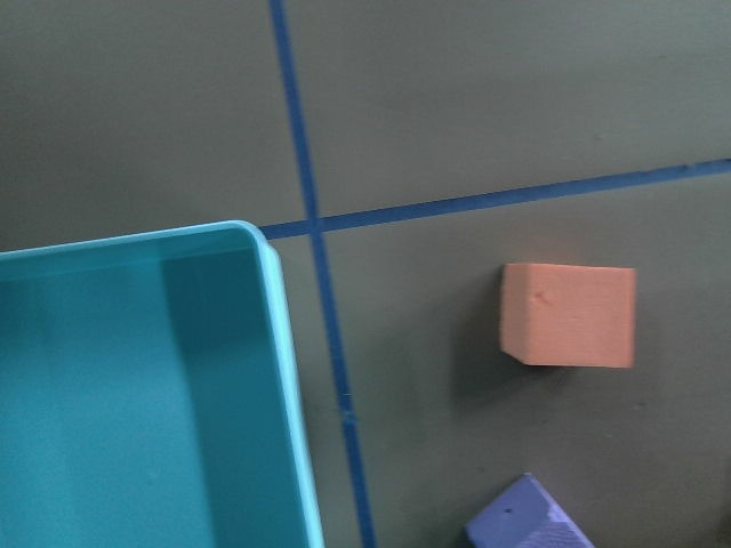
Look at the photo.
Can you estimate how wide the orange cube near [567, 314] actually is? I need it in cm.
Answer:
Approximately 7.9 centimeters
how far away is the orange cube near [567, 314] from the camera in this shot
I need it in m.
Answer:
Approximately 0.310 meters
